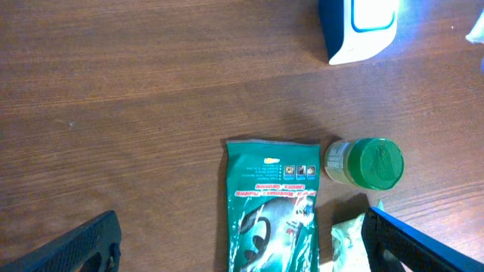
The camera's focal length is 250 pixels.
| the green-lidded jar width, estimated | 60 millimetres |
